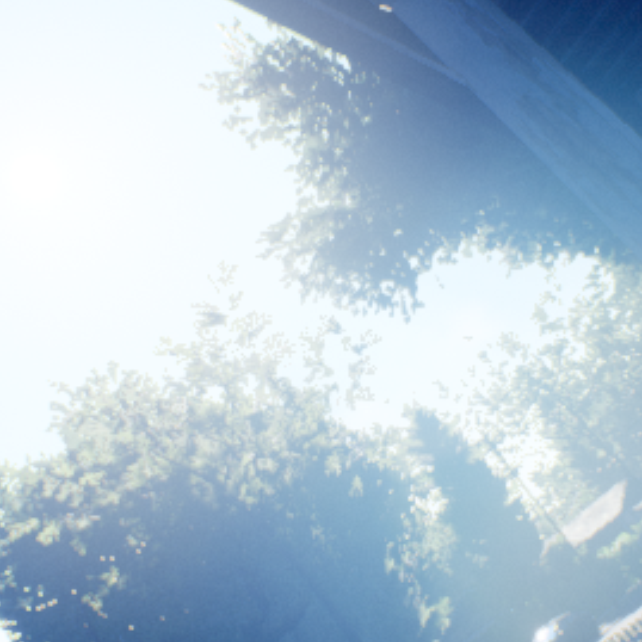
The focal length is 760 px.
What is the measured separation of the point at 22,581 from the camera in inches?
2409

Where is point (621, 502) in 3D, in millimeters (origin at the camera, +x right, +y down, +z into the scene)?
(26392, 15970, 65320)

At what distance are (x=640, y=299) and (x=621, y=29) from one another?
32895 mm

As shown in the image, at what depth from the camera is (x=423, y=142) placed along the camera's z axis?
27884mm

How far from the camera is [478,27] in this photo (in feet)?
7.46

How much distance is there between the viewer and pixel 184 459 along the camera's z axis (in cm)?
3538

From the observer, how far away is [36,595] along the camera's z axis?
6275 centimetres

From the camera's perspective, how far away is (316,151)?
31.8m

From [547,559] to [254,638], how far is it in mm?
27425

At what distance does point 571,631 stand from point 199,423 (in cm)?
1888

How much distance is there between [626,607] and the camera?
3707 centimetres

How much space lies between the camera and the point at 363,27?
3.87 meters

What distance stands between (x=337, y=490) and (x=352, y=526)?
3627 mm

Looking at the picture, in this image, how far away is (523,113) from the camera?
7.19 feet

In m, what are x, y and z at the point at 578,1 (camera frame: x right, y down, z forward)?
(1.14, -1.40, 3.35)

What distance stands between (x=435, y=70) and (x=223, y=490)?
114 ft

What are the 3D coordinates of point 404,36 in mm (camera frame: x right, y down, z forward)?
(441, -1467, 4000)
